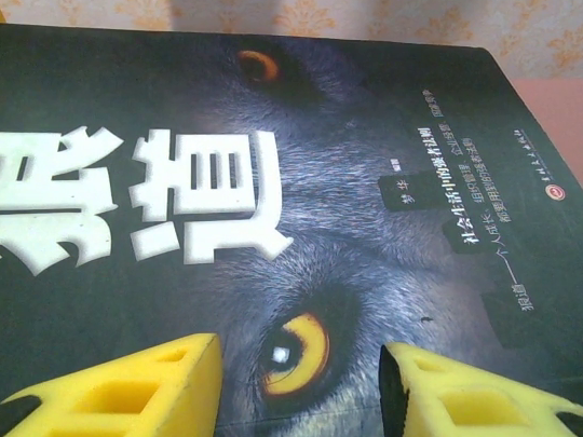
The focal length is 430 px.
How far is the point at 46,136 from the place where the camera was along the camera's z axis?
0.122m

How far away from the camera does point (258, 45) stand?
15.7cm

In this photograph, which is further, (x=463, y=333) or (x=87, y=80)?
(x=87, y=80)

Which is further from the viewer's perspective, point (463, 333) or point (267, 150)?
point (267, 150)

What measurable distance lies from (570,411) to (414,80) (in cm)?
12.5

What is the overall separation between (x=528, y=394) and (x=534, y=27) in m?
0.456

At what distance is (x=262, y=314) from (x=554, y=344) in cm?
7.8

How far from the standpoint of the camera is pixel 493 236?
12.5 cm

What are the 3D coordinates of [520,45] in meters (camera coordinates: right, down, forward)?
(0.237, -0.178, 0.428)

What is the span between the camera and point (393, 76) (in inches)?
6.22

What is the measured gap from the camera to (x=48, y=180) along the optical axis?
11.5cm

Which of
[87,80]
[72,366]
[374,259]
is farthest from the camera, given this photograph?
[87,80]

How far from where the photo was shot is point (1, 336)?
9.4cm

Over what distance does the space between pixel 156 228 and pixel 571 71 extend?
51.2 centimetres

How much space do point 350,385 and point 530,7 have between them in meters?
0.440

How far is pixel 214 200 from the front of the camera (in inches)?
4.67

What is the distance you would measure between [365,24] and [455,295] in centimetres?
35.9

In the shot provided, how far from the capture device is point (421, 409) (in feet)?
0.212

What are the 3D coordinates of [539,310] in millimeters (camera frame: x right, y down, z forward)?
(68, 25, 116)

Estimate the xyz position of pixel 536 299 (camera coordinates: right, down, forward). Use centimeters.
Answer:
(6.8, 2.3, 11.8)

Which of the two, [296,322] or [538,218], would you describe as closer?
[296,322]

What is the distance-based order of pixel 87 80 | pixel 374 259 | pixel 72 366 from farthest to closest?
pixel 87 80 > pixel 374 259 > pixel 72 366

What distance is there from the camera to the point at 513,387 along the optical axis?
70 mm
